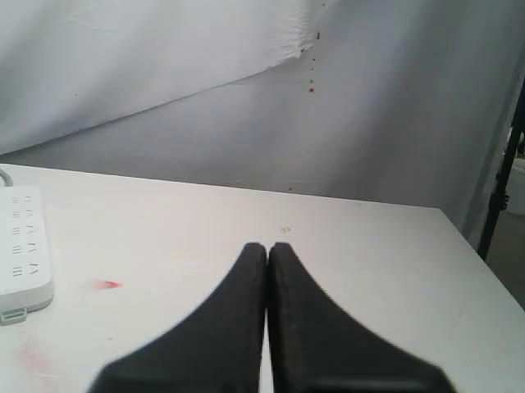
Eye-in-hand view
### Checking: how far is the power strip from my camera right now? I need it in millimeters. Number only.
398

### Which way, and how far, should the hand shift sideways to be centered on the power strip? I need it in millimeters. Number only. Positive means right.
-228

